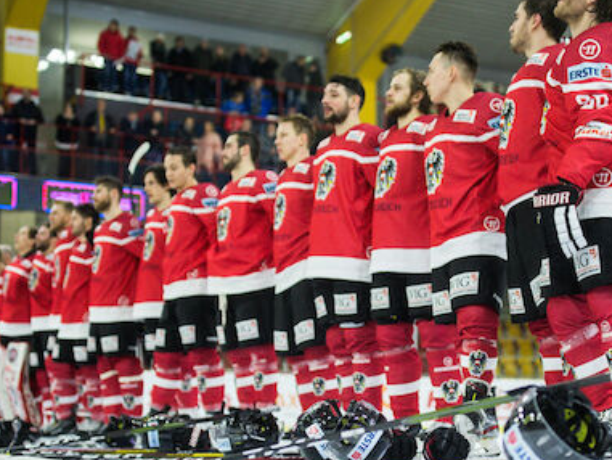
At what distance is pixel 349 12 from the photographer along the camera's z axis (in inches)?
787

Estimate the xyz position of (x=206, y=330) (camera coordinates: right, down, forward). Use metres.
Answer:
(-0.60, 0.61, 6.30)

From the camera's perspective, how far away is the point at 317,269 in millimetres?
5001

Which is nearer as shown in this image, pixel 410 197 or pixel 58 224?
pixel 410 197

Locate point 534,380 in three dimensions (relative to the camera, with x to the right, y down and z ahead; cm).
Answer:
(262, 172, 1184)

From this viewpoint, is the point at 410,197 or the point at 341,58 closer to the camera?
the point at 410,197

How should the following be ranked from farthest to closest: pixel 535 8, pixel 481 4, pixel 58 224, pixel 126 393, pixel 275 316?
pixel 481 4 → pixel 58 224 → pixel 126 393 → pixel 275 316 → pixel 535 8

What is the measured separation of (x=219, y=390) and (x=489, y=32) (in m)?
14.1

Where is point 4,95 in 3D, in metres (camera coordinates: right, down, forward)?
(-4.88, -2.17, 16.98)

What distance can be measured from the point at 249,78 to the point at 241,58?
0.41 metres

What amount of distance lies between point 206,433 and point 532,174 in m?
2.51

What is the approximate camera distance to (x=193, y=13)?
19.8 meters

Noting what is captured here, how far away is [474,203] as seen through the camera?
442 cm

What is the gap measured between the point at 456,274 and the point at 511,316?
50 cm

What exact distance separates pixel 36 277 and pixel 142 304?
203 cm

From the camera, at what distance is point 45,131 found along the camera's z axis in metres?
15.9

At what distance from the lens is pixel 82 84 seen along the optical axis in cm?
1727

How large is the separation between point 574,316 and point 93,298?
4383mm

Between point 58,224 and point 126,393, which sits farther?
point 58,224

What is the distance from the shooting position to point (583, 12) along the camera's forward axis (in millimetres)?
3881

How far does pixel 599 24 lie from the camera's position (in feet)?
12.5

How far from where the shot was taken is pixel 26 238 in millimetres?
9215

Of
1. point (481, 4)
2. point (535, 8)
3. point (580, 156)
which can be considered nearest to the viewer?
point (580, 156)
